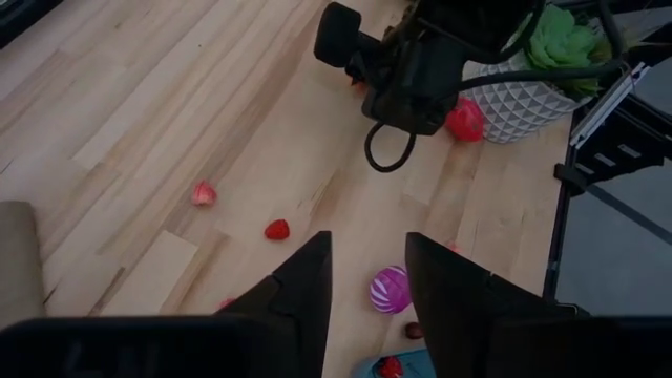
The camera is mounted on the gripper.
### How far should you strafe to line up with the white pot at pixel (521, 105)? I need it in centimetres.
Right by 23.2 cm

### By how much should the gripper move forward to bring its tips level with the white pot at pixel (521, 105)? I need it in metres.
0.366 m

